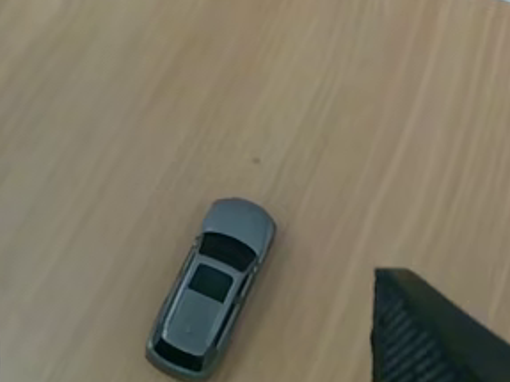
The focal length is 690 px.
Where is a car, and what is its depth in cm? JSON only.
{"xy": [203, 306], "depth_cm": 23.5}
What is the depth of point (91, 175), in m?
0.28
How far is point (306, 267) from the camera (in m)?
0.26
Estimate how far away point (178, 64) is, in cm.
30.5
